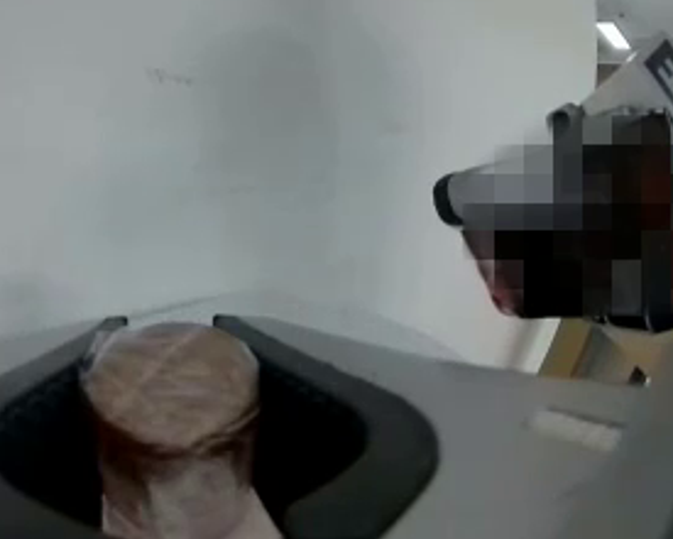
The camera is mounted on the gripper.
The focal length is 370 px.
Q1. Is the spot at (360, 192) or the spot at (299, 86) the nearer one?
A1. The spot at (299, 86)

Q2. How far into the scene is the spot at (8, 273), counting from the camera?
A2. 344 mm

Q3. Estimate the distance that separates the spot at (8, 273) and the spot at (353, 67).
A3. 603 mm

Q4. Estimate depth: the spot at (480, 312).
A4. 1297 mm

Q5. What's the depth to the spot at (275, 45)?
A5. 457 mm

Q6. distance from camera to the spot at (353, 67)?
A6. 568 mm

